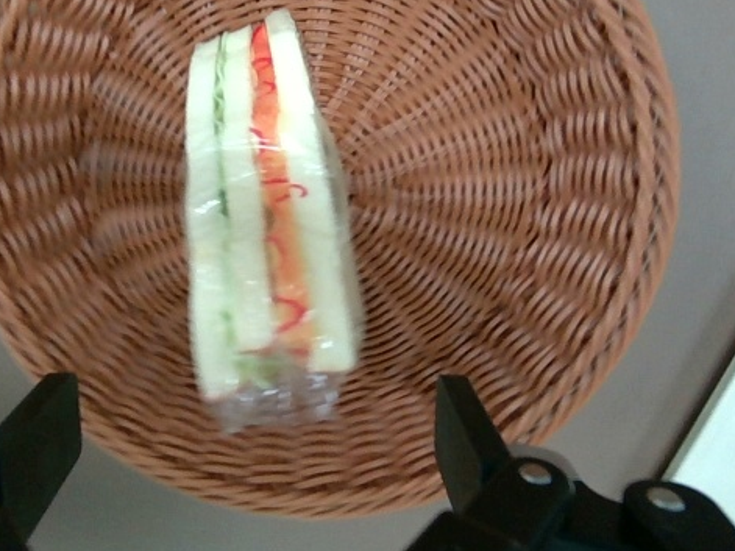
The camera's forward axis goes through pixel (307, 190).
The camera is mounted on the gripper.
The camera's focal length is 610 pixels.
In meters, what are the coordinates of the sandwich in a camera-aligned frame (x right, y down, z forward) whose origin is the gripper's fingertip point? -> (0.000, -0.044, 0.038)
